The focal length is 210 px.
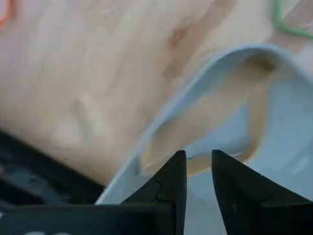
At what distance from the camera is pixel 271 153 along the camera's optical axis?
0.185 m

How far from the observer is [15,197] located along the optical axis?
0.713 ft

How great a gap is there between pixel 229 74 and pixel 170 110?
0.056 m

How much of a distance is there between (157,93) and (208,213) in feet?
0.449

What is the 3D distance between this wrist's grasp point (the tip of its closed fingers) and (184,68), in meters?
0.080

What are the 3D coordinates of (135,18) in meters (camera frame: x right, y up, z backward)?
(-0.015, 0.071, -0.153)

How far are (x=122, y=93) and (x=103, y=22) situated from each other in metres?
0.054

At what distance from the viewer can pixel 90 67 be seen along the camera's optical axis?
0.171 metres

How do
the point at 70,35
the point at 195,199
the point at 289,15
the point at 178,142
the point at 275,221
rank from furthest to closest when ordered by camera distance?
the point at 195,199, the point at 178,142, the point at 70,35, the point at 289,15, the point at 275,221

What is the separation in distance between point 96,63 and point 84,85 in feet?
0.071

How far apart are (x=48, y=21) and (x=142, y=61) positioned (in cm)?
7.2

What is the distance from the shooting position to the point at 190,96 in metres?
0.172

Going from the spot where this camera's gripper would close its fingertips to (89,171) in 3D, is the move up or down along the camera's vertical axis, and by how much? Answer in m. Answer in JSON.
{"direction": "down", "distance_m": 0.032}

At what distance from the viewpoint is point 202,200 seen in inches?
8.21

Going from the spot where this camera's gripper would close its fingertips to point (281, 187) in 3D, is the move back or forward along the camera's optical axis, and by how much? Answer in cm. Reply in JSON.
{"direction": "back", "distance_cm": 4.6}

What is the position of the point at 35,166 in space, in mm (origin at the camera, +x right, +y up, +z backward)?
(-104, -42, -191)

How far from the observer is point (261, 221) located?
53 millimetres

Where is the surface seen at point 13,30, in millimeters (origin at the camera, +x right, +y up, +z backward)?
(-105, 64, -167)

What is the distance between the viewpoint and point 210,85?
0.549 ft

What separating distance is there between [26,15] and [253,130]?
19.6 centimetres

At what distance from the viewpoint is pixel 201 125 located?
17.8 cm

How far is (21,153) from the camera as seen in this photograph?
19.3 cm

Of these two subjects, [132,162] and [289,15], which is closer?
[289,15]

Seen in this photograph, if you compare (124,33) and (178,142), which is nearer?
(124,33)

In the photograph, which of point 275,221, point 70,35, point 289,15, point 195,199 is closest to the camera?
point 275,221

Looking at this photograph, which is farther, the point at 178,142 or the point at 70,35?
the point at 178,142

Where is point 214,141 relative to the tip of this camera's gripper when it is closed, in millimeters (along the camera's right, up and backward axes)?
(30, -1, -74)
